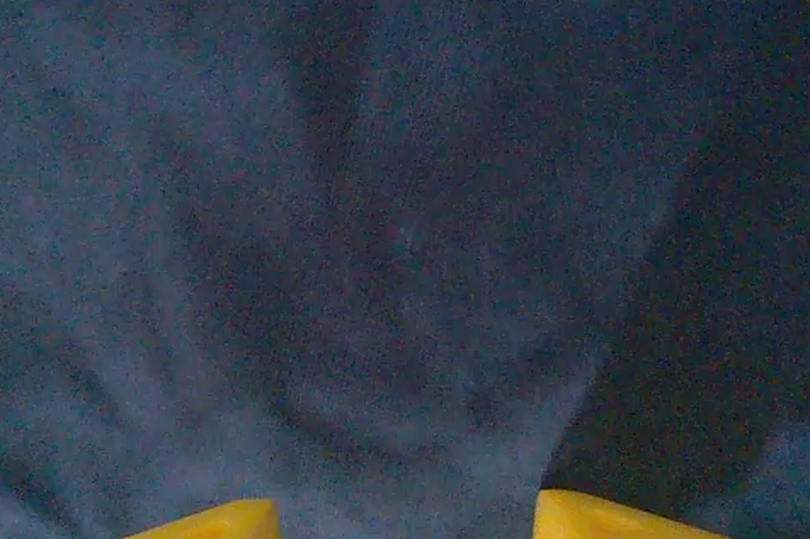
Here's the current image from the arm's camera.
the grey cloth at (268,177) from gripper fingertips - 54 mm
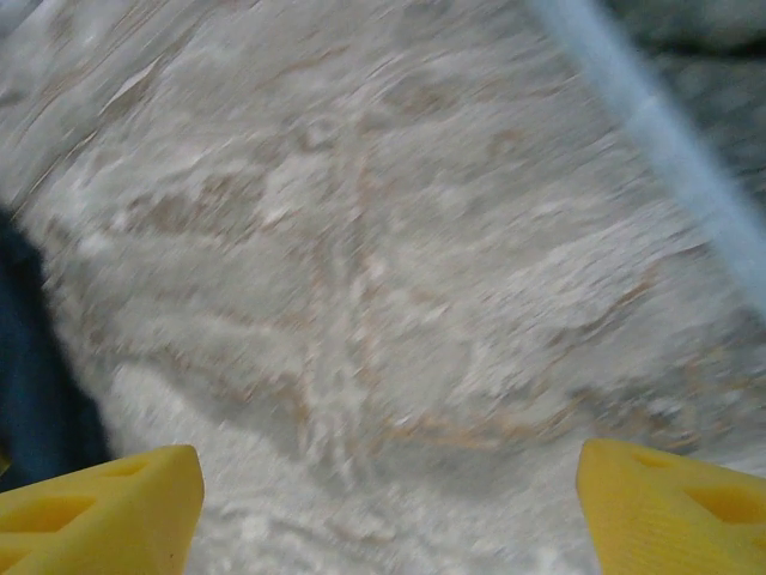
the navy garment at (52,430) from gripper fingertips - 344 mm
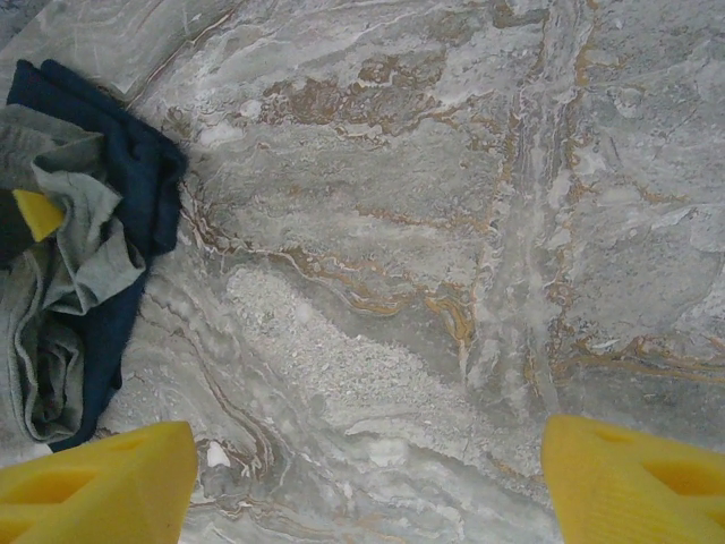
the grey cloth at (69,272) from gripper fingertips - 303 mm
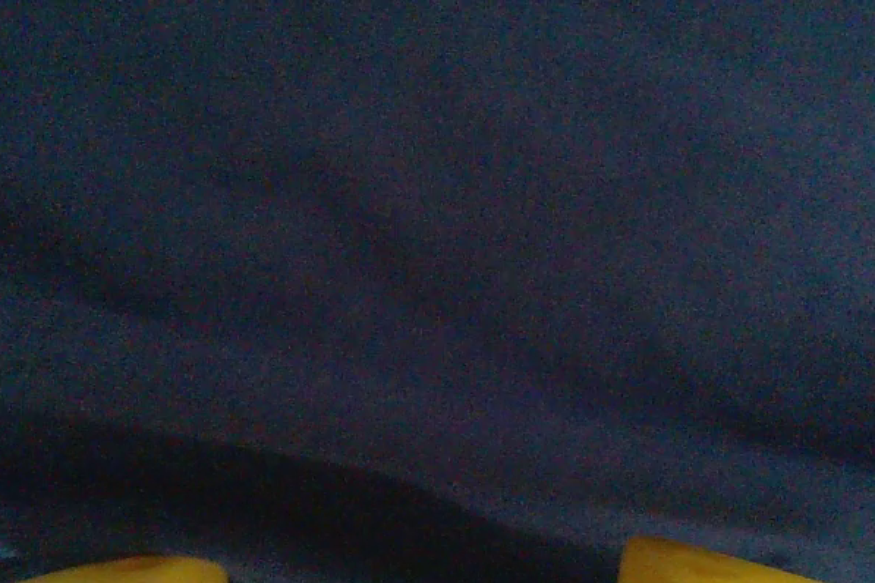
the navy garment at (521,264) from gripper fingertips - 51 mm
